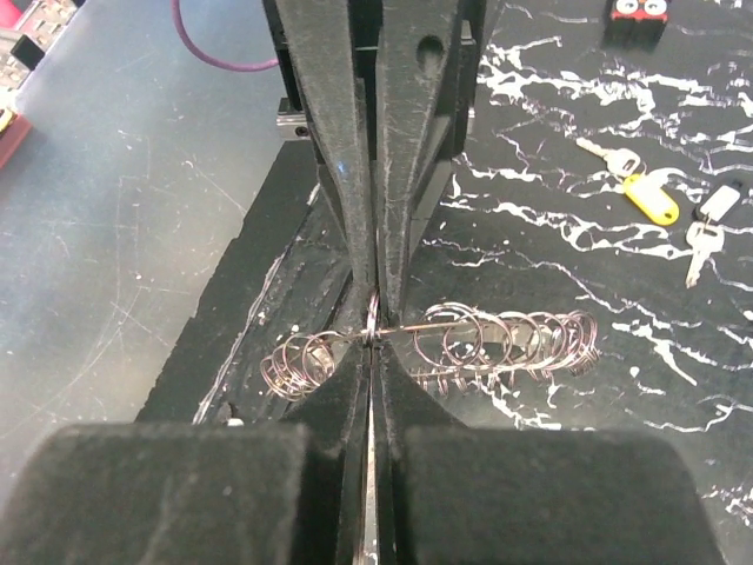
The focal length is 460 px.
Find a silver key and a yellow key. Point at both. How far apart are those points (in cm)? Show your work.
Silver key: pixel (704, 238), depth ≈ 34.6 cm
Yellow key: pixel (644, 188), depth ≈ 36.4 cm
Offset across the image ≈ 5.4 cm
Depth offset = 36.4 - 34.6 = 1.8 cm
Distance = √(offset across the image² + depth offset²) = √(5.4² + 1.8²) = 5.7 cm
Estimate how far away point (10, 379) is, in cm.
42.1
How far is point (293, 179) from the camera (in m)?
0.44
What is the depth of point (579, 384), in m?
0.33
